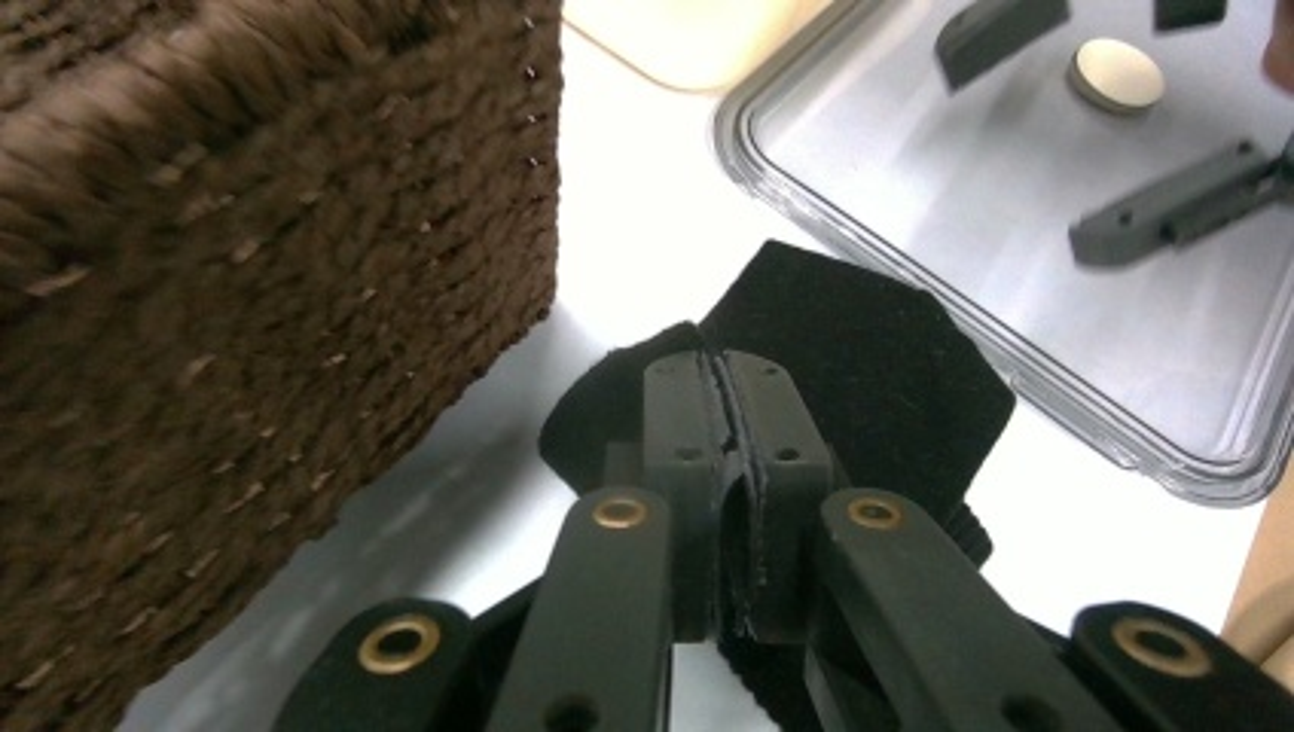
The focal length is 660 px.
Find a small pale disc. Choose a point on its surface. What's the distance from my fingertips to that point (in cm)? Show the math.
Where the fingertips would meet: pixel (704, 409), depth ≈ 11.4 cm
Small pale disc: pixel (1115, 74), depth ≈ 25.7 cm
Ahead = object depth - fingertip depth = 25.7 - 11.4 = 14.3 cm
Right of the fingertips ≈ 17.3 cm
Down from the fingertips ≈ -12.2 cm
Total distance = √(ahead² + right² + down²) = √(14.3² + 17.3² + (-12.2)²) = 25.5 cm
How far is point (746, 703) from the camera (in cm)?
15.3
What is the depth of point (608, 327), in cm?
18.9
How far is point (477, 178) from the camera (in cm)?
11.5
